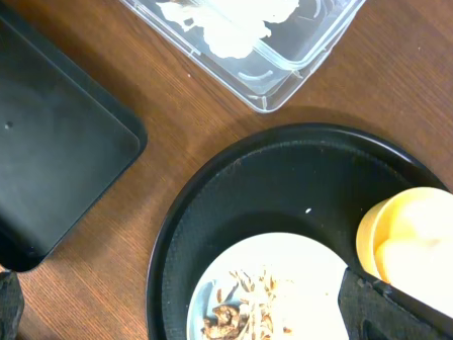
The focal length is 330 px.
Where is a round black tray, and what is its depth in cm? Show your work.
Position in the image: (298, 179)
Opposite edges: (147, 277), (408, 154)
Size in pixels = √((408 − 147)² + (277 − 154)²) = 289 px
Physical size ≈ 31.4 cm
Distance = focal length × physical size ÷ size in pixels = 330 × 31.4 ÷ 289 = 35.9 cm
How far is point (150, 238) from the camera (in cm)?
34.8
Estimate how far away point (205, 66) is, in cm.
37.4
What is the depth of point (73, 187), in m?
0.346
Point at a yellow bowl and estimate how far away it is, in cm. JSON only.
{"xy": [424, 214], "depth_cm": 33.9}
